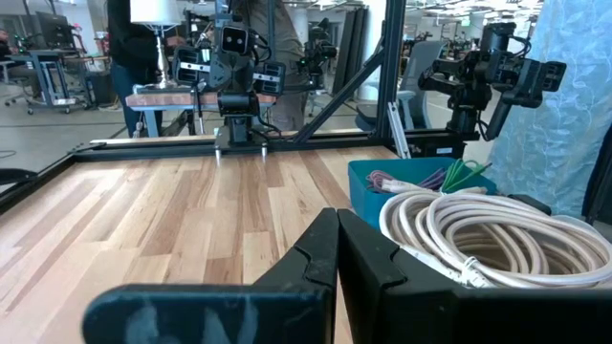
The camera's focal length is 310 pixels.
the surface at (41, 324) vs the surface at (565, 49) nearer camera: The surface at (41, 324)
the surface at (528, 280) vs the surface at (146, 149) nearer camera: The surface at (528, 280)
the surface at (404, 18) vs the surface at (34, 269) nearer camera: The surface at (34, 269)
